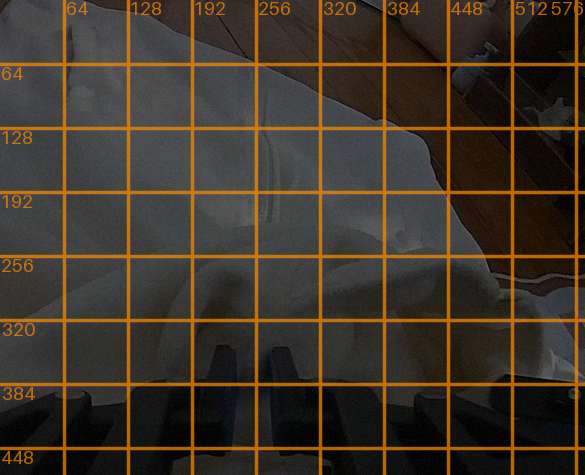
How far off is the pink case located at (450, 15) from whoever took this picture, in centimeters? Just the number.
124.8
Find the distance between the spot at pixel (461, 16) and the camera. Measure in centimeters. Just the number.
122.3
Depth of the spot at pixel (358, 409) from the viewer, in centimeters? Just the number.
9.1
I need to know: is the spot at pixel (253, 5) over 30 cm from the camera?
Yes
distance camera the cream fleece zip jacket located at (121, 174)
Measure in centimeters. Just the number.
29.7
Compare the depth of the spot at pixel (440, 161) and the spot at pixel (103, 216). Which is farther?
spot at pixel (440, 161)
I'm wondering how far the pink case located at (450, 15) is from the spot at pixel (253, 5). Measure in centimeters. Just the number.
72.4
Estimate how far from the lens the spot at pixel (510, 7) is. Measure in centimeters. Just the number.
119.2
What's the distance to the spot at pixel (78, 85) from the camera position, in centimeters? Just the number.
33.6
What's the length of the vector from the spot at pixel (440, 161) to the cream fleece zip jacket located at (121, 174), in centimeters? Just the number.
53.0
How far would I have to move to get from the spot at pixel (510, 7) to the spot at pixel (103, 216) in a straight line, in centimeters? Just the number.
132.5
